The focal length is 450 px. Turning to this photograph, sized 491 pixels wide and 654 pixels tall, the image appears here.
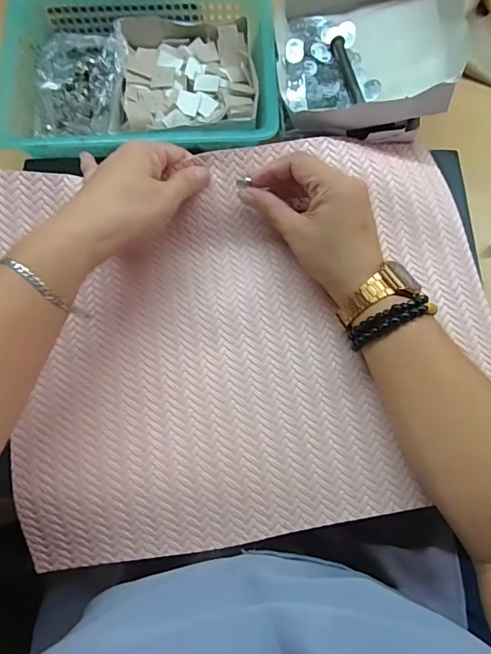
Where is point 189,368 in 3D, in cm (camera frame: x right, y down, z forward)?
(-4.5, 3.3, 36.5)

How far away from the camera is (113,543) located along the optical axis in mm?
341

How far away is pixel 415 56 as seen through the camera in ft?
1.321

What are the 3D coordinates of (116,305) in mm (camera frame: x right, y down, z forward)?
(-107, -18, 385)

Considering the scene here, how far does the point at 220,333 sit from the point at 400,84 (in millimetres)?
277

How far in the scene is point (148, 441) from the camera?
347mm

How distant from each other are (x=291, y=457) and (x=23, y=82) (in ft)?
1.341

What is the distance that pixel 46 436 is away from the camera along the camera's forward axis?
0.349 meters

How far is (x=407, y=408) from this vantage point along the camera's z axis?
306 mm

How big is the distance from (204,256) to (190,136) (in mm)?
107

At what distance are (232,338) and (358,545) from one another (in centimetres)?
22.8

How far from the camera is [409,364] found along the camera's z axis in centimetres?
30.4

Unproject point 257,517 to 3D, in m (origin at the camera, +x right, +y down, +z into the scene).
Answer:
(0.009, 0.141, 0.333)

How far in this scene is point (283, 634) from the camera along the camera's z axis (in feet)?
0.649

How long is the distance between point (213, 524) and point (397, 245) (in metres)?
0.272

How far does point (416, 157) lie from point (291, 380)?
0.236 m

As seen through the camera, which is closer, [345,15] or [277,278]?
[277,278]

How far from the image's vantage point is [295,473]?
337 mm

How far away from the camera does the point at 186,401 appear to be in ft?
1.166

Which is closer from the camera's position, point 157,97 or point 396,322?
point 396,322

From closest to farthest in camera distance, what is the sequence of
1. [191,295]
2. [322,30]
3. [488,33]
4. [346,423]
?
1. [346,423]
2. [191,295]
3. [322,30]
4. [488,33]

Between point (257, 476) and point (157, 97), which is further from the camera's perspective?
point (157, 97)

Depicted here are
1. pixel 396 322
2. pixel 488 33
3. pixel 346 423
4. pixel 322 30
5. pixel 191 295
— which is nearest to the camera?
pixel 396 322
